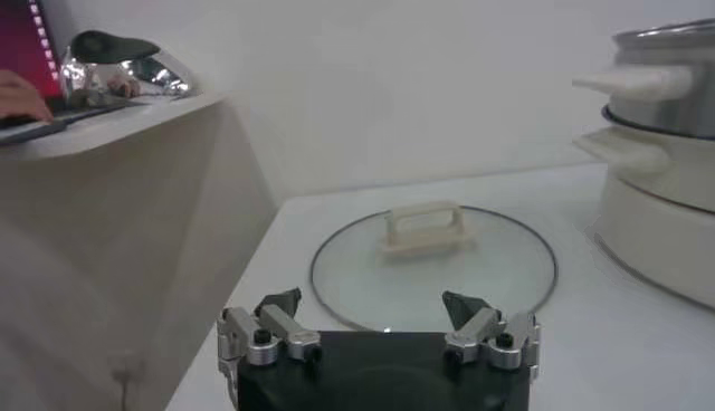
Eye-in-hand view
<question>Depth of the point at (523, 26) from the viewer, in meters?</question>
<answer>0.560 meters.</answer>
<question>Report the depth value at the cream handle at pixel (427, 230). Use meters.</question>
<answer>0.443 meters.</answer>
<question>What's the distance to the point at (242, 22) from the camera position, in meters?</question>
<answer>0.578 meters.</answer>
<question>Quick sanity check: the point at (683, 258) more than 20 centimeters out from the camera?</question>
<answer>Yes.</answer>
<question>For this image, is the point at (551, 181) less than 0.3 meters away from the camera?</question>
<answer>No.</answer>
